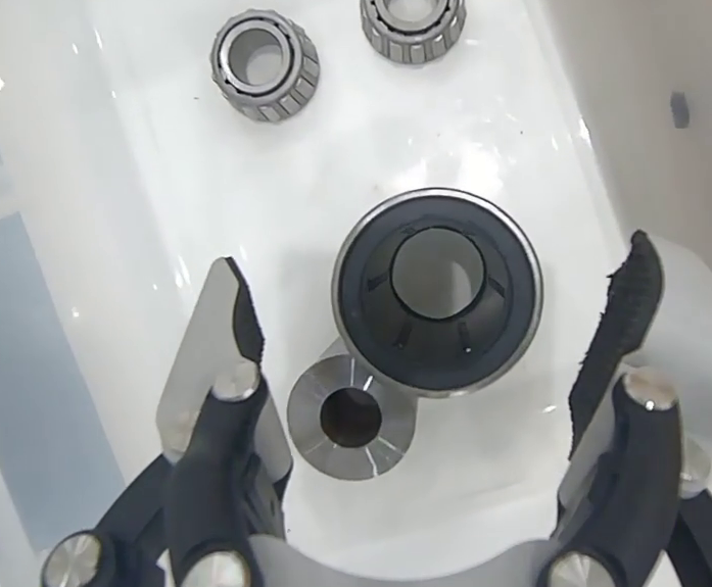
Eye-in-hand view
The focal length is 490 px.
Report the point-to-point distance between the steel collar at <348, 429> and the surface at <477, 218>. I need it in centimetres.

About 7 cm.

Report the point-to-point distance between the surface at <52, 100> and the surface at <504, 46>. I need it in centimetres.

About 18 cm.

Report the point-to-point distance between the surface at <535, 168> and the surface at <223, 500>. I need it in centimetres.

About 15 cm.

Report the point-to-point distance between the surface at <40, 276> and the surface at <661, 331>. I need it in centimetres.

About 21 cm.

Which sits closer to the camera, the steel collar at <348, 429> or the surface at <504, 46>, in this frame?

The steel collar at <348, 429>.

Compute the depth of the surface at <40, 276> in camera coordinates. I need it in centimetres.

About 20 cm.

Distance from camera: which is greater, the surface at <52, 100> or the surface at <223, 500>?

The surface at <52, 100>.

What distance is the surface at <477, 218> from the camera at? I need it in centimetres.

About 11 cm.

